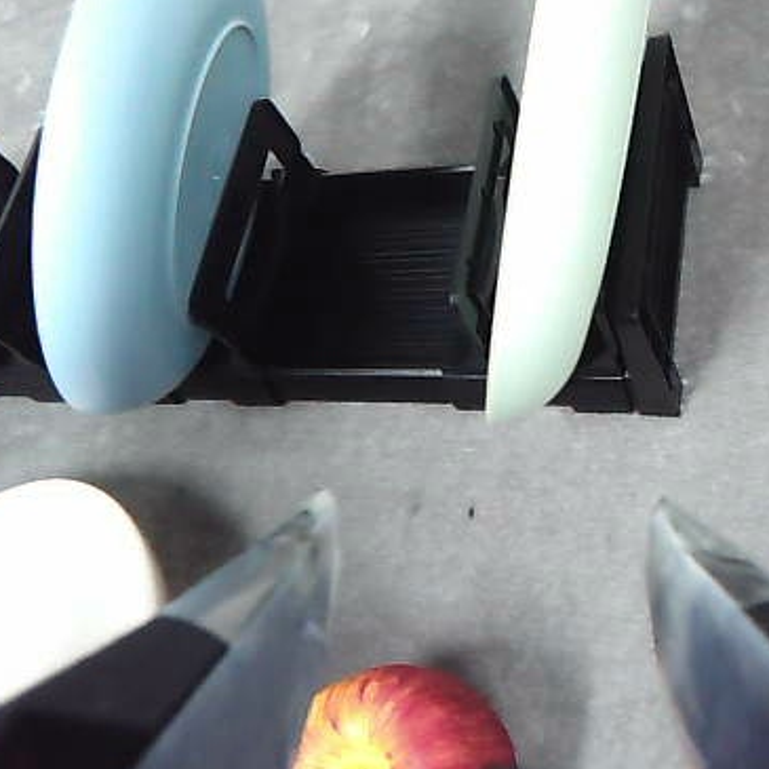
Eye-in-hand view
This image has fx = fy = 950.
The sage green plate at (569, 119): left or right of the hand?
Right, judging by the image.

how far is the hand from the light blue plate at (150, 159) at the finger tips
It measures 218 mm.

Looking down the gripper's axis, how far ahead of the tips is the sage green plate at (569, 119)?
Close to 116 mm.

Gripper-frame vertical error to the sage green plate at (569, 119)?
Shift 41 mm up.

